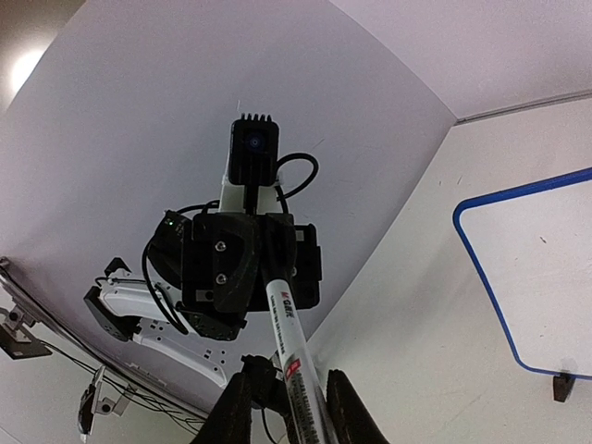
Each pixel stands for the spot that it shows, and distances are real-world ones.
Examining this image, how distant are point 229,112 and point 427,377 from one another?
641 mm

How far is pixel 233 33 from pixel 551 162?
0.710 meters

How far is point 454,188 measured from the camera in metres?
0.606

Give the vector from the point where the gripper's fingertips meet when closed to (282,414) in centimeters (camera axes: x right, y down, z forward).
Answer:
(-1.3, 32.0, 45.0)

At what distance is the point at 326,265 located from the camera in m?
0.761

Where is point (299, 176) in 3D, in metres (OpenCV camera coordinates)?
(0.026, -0.108, 0.724)

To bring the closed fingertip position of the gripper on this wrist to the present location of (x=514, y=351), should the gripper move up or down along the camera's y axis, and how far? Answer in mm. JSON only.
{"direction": "down", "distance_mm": 79}

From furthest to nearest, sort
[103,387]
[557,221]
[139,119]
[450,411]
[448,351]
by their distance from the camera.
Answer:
[103,387], [139,119], [448,351], [450,411], [557,221]

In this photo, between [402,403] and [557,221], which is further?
[402,403]

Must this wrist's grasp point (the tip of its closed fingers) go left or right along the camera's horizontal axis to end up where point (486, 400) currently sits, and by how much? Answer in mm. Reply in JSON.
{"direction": "right", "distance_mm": 228}

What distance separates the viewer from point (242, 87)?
0.678 m

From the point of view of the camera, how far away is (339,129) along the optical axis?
73.5 cm

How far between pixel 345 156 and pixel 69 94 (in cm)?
68.6

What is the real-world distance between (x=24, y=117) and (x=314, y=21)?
765 millimetres

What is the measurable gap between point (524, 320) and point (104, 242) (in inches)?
29.92

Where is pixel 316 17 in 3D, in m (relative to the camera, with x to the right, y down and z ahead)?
(0.073, -0.525, 0.693)

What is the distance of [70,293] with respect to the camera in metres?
0.636

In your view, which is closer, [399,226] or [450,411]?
[450,411]

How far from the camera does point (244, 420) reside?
0.068m

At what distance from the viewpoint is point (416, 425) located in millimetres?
340

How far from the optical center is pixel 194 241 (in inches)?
8.45

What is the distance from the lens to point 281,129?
70.8cm

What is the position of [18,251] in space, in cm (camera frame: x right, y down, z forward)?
(-66.8, 6.9, 59.4)

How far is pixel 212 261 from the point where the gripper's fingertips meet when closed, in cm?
13.5

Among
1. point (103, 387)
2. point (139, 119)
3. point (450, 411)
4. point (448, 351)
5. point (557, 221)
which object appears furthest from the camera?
point (103, 387)

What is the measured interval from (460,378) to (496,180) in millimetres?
360

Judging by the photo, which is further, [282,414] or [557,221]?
[282,414]
